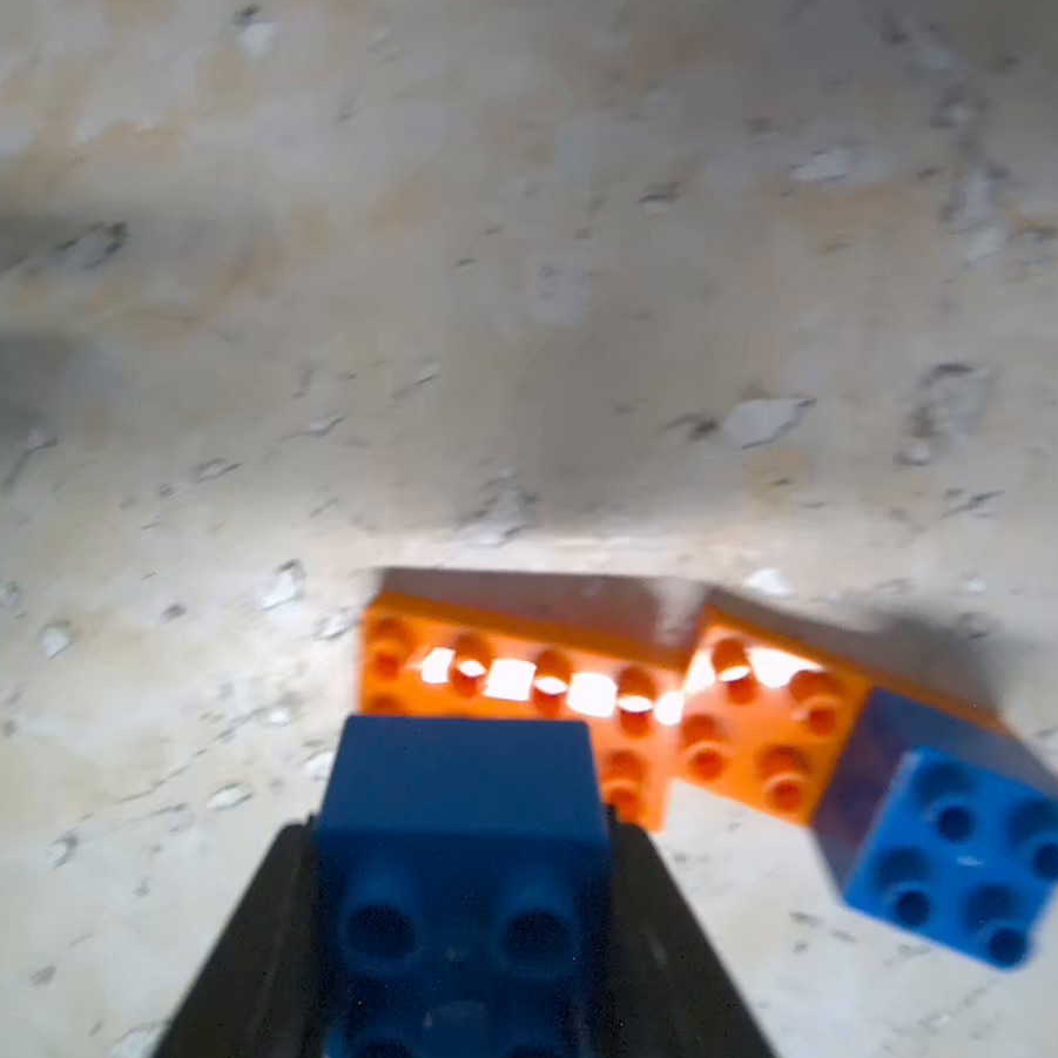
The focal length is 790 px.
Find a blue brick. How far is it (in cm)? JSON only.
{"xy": [462, 820], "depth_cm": 8.0}
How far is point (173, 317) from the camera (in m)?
0.164
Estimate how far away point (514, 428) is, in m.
0.159
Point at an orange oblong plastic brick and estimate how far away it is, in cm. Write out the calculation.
Location: (455, 662)
Edges: (361, 679), (676, 742)
Size in pixels = sqrt((676 - 361)^2 + (742 - 679)^2) = 321 px
True size ≈ 6.2 cm
Distance = focal length * true size / size in pixels = 790 * 6.2 / 321 = 15.3 cm
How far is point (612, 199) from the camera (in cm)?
15.0
